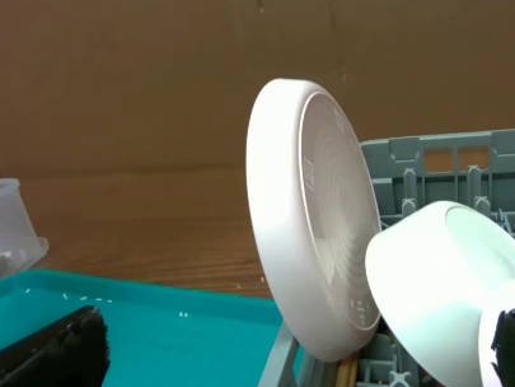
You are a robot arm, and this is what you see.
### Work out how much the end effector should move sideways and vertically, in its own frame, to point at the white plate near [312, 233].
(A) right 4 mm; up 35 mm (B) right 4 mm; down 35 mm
B

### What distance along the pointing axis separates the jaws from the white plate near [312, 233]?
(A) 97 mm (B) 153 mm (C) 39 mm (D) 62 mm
A

